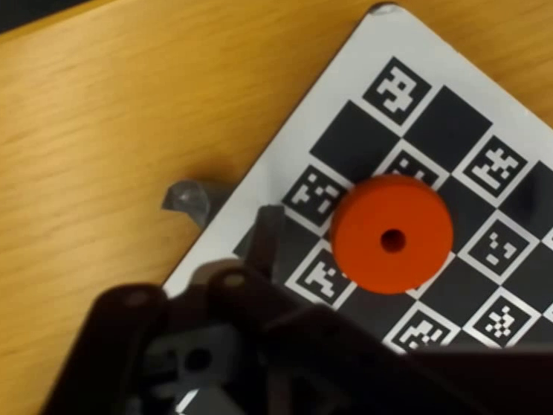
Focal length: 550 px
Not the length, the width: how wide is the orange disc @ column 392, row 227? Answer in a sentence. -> The real-world width of the orange disc @ column 392, row 227 is close to 1.4 in.
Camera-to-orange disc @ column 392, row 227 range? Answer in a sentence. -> From where the picture was taken, the orange disc @ column 392, row 227 is about 6.3 in away.
